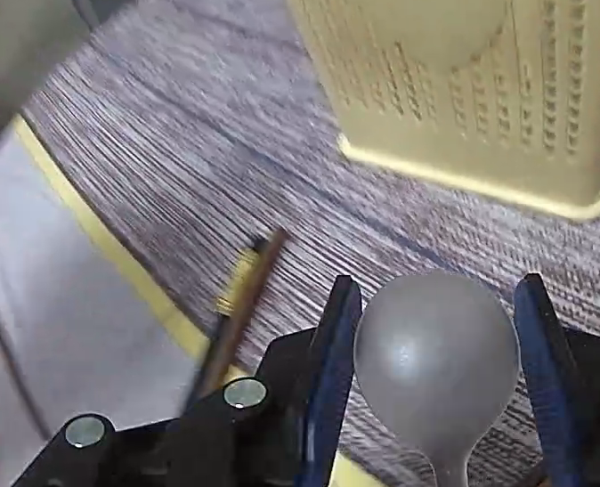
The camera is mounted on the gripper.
**is the camera less than 30 cm away from the spot at pixel [551, 89]
(Y/N)**
Y

**From this vantage point, how far off is the spot at pixel [321, 363]?**
~9.5 cm

**I'd like the distance from the camera to the spot at pixel [190, 317].**
~24.6 cm

**Camera-to-spot at pixel [398, 294] range?**
~11.7 cm

**Distance from camera to the spot at pixel [531, 128]: does it exceed 10 cm? (Y/N)**
Y

**what is distance of the spot at pixel [110, 10] to the camera**
~105.2 cm

**Camera distance of the spot at pixel [6, 57]?**
~98.8 cm

